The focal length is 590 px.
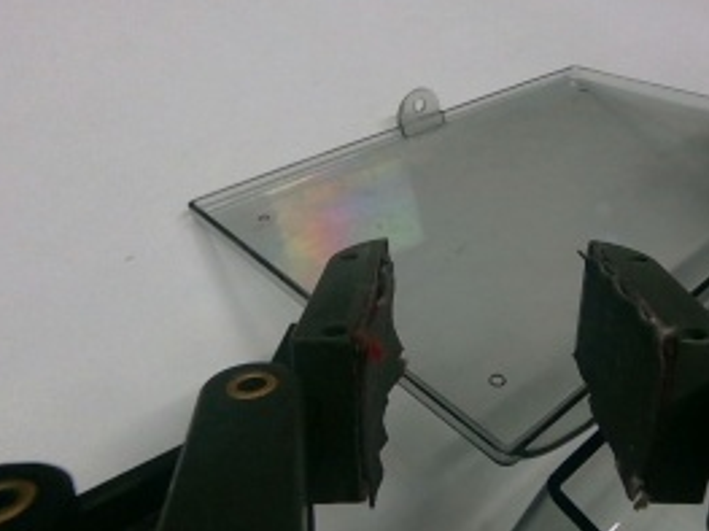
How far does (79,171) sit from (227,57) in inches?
3.22

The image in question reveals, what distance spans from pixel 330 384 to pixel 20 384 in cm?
9.8

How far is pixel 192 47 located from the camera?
0.243 metres

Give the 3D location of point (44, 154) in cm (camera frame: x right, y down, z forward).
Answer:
(-9.4, -3.4, 19.2)

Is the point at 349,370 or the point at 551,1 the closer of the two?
the point at 349,370

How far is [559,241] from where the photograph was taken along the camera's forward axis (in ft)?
0.605

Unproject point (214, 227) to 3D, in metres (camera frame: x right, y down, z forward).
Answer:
(-0.040, -0.011, 0.176)

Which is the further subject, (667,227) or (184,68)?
(184,68)

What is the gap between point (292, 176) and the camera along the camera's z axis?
0.638 feet

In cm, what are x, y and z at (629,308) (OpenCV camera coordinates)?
(3.4, 0.5, 6.9)

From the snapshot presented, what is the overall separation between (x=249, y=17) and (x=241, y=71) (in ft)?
0.146

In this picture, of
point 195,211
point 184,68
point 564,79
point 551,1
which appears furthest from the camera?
point 551,1

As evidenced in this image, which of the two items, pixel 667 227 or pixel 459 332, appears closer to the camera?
pixel 459 332

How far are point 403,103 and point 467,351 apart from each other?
0.112 metres

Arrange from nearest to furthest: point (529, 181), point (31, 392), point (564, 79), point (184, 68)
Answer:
point (31, 392) → point (529, 181) → point (184, 68) → point (564, 79)

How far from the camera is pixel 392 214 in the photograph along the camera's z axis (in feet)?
0.612

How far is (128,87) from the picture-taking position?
0.721 ft

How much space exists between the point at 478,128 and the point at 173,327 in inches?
5.35

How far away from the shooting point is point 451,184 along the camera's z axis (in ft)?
0.652

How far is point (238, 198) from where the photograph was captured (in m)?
0.186

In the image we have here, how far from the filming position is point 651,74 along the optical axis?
27.1 cm

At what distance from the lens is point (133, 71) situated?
0.745 feet

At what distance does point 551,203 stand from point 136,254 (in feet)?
0.433
